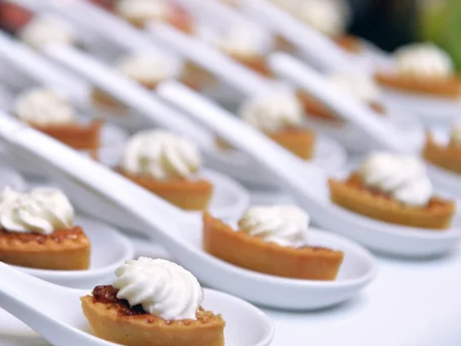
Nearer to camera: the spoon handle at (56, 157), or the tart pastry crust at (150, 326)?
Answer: the tart pastry crust
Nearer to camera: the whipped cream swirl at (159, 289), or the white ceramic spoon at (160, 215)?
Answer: the whipped cream swirl
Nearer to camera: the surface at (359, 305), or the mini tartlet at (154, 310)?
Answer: the mini tartlet at (154, 310)
